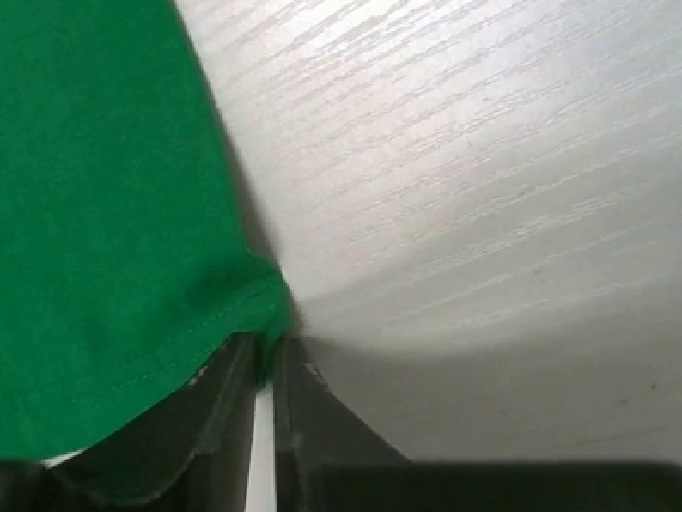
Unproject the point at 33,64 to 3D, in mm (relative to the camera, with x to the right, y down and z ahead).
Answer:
(-75, -47, 159)

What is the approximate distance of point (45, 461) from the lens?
0.193 metres

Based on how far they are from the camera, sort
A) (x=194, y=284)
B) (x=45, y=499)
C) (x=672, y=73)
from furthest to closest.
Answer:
(x=194, y=284), (x=672, y=73), (x=45, y=499)

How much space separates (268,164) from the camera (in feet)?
0.474

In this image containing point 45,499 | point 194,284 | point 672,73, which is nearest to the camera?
point 45,499

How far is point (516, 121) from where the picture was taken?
0.125 metres

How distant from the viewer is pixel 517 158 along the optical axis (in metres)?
0.126

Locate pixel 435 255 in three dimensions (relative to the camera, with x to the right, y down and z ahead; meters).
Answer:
(0.019, 0.000, 0.136)

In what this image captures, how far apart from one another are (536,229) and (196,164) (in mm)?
73

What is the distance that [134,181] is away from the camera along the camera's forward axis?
0.512 ft

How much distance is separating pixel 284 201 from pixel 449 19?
4.9cm

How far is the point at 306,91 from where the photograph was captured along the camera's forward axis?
0.138 metres

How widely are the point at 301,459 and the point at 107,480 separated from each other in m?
0.023

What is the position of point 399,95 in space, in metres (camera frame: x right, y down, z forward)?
(0.011, -0.031, 0.132)

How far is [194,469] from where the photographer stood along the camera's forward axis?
7.5 cm

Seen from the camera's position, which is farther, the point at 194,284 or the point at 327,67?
the point at 194,284

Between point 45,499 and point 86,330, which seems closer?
point 45,499

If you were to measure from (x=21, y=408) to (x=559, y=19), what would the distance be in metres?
0.171

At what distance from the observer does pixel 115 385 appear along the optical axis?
0.569 ft

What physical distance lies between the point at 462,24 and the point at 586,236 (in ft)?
0.145

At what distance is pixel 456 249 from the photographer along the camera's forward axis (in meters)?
0.134

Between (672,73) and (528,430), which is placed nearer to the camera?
(672,73)
